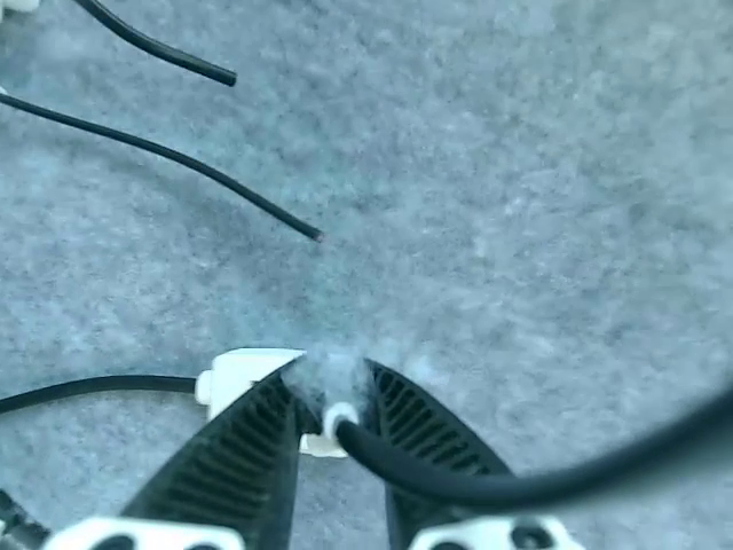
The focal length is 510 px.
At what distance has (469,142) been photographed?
171 mm

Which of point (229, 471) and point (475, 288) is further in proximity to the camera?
point (475, 288)

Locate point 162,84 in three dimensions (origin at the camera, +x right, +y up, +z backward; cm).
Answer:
(-7.6, 6.7, -18.3)

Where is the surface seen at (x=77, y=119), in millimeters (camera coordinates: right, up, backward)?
(-107, 55, -184)

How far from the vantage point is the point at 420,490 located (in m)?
0.087

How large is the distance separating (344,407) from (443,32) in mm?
127

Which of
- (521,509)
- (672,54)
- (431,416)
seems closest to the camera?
(521,509)

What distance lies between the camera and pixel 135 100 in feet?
0.602

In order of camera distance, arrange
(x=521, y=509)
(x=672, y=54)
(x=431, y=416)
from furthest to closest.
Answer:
(x=672, y=54), (x=431, y=416), (x=521, y=509)

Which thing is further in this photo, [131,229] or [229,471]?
[131,229]

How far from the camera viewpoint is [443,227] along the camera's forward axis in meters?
0.172

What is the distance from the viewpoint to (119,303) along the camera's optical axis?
18.7 centimetres

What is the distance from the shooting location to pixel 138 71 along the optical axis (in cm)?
18.4

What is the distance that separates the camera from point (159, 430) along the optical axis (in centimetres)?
18.7

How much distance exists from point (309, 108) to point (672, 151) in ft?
0.389

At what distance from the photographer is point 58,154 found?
18.7 centimetres

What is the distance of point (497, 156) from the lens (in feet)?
0.558

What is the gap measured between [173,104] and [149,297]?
0.225 ft

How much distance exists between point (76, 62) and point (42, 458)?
0.478 feet

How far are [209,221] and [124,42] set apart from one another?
71mm

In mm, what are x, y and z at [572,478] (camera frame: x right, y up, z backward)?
(31, -33, -84)

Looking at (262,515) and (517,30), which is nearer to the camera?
(262,515)

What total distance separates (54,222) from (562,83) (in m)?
0.183
